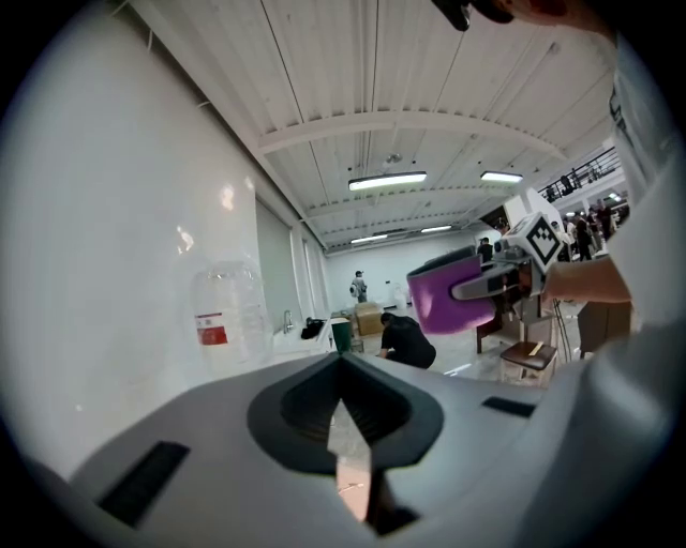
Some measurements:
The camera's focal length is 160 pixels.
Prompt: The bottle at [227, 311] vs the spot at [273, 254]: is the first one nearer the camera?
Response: yes

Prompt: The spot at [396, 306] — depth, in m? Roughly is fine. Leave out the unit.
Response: 4.13

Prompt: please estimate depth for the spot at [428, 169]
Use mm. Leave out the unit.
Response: 2292

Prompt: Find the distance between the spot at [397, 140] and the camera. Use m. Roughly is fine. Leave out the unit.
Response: 1.65

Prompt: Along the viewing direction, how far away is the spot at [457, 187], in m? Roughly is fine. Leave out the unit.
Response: 2.93

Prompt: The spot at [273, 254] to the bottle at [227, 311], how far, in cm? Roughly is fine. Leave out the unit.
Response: 190

